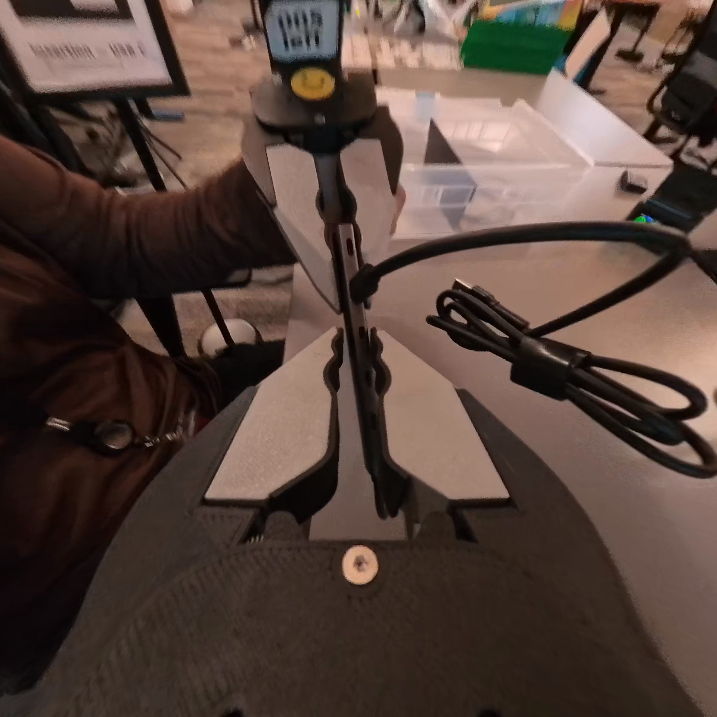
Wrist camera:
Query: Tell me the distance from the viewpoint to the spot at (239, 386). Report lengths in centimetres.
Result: 46.4 centimetres
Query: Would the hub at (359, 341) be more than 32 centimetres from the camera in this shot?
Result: no
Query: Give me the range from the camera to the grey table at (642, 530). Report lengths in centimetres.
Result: 23.8 centimetres
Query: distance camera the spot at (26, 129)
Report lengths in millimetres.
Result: 1417 millimetres
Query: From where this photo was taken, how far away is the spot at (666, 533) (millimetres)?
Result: 238 millimetres
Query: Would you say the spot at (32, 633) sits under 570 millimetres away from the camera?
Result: yes
